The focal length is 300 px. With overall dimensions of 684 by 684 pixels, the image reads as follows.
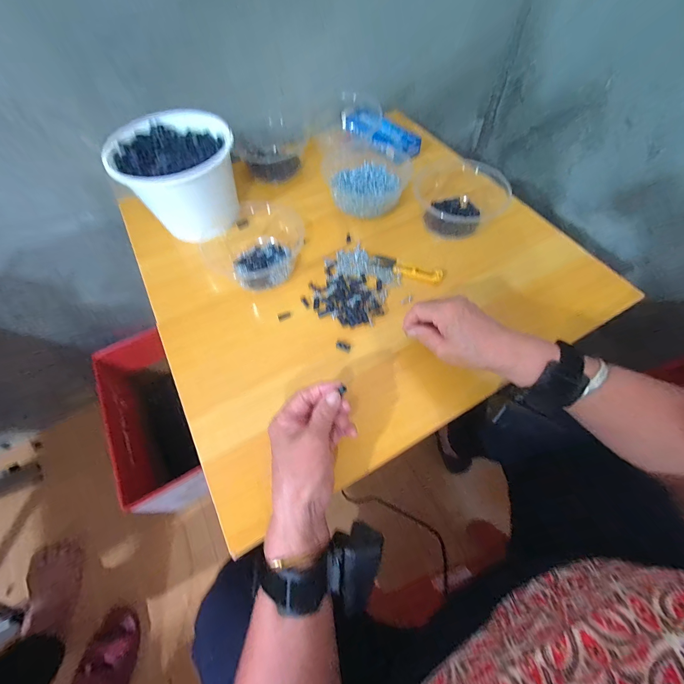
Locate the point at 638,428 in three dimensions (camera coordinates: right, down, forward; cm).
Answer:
(26.0, 7.6, 26.5)

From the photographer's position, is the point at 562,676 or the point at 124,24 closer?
the point at 562,676

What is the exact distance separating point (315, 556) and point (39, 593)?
0.83m

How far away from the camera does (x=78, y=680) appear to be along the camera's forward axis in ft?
1.93

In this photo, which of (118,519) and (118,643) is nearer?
(118,643)

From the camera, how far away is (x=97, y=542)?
28.84 inches

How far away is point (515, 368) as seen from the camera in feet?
0.93

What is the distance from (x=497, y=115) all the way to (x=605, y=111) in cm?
25.4

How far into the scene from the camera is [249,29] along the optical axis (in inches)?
18.59

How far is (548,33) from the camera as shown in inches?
24.60

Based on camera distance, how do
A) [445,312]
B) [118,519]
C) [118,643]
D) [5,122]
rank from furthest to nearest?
[118,519] > [118,643] > [5,122] > [445,312]

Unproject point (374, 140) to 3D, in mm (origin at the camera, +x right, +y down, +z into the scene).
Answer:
(63, -384, 576)

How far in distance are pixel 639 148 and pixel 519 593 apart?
0.79 m

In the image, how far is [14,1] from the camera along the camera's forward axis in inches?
14.08

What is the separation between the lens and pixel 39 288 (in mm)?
606

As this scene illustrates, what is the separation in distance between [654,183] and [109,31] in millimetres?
950

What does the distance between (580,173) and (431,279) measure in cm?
60.7

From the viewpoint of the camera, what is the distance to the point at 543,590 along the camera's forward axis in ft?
0.83

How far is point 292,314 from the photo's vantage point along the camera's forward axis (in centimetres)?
41.1

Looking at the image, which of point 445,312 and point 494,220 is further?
point 494,220

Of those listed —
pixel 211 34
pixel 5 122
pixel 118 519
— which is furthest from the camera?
pixel 118 519

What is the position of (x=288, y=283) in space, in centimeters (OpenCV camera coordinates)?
(-7.6, -8.4, 43.2)

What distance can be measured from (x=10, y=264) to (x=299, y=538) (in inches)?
28.25
